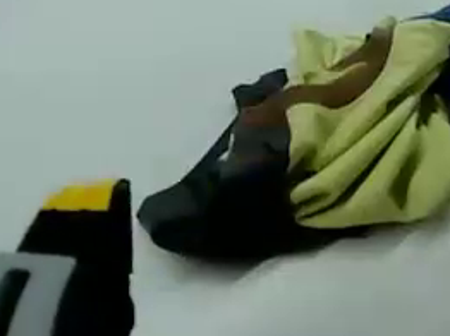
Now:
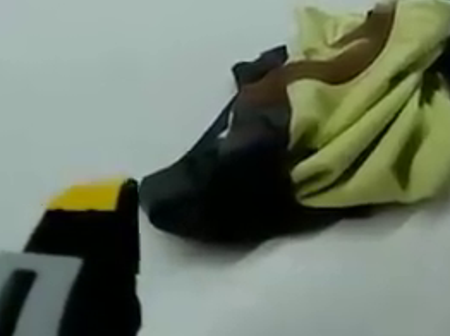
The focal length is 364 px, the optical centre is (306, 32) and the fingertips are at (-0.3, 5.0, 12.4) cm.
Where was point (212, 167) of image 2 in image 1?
[213, 188]
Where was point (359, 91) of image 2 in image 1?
[357, 114]
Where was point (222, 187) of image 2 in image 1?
[223, 208]
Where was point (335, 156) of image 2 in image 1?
[334, 178]
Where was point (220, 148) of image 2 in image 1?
[221, 170]
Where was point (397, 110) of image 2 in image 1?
[395, 132]
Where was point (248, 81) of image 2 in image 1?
[248, 104]
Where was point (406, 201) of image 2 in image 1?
[403, 221]
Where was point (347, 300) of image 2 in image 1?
[345, 317]
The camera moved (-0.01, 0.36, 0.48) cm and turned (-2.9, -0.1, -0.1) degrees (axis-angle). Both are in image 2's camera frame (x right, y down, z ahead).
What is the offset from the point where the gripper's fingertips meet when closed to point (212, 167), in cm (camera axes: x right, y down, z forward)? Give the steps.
Same point in image 1: (213, 188)
Lens distortion: too large to triangulate
Estimated depth ≈ 17.4 cm
Right of the camera ≈ -4.9 cm
Down from the camera ≈ 7.0 cm
Offset = (right, down, depth) - fingertips = (-4.9, 7.0, 17.4) - (-0.3, 5.0, 12.4) = (-4.6, 2.0, 5.0) cm
Is that point where the fingertips would close? no
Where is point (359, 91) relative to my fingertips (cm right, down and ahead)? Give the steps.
Same point in image 1: (357, 114)
Lens distortion: small
Corrected for the turn = (357, 114) rotated by (2.9, 0.1, 0.1) degrees = (357, 95)
Shift in y = 95 - 91 = 4 px, too small to triangulate
Estimated depth ≈ 21.3 cm
Right of the camera = (x - centre x) * depth / focal length = (359 - 306) * 21.3 / 364 = 3.1 cm
Down from the camera = (y - centre y) * depth / focal length = (91 - 32) * 21.3 / 364 = 3.5 cm
Offset = (right, down, depth) - fingertips = (3.1, 3.5, 21.3) - (-0.3, 5.0, 12.4) = (3.4, -1.5, 8.9) cm
Is that point where the fingertips would close? no
